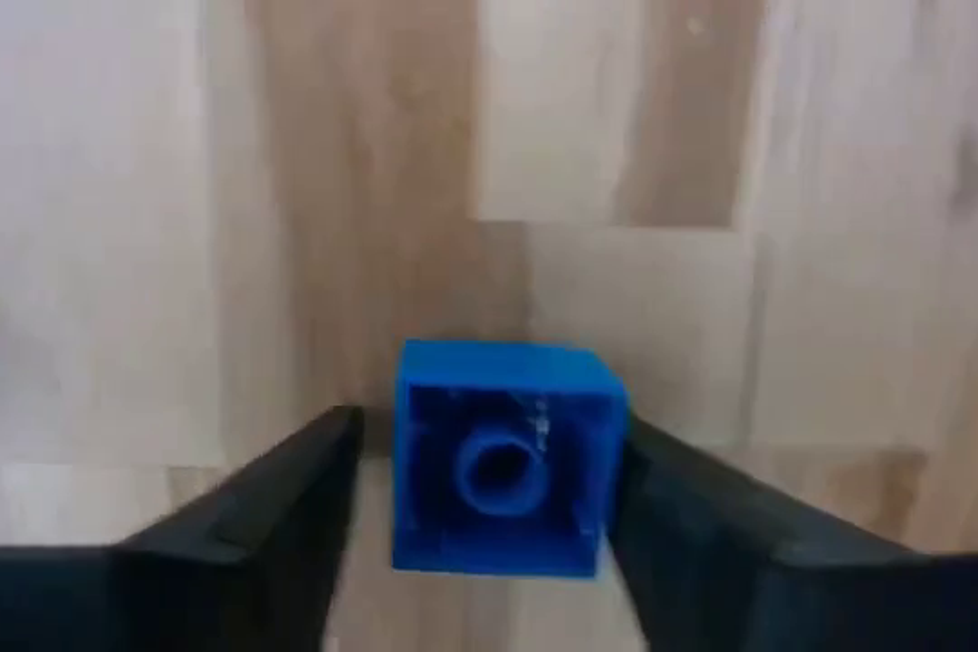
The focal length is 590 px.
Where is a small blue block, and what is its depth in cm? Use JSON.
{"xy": [511, 408], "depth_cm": 8.7}
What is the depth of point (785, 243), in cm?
9.4
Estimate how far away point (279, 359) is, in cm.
10.0
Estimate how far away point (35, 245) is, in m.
0.095
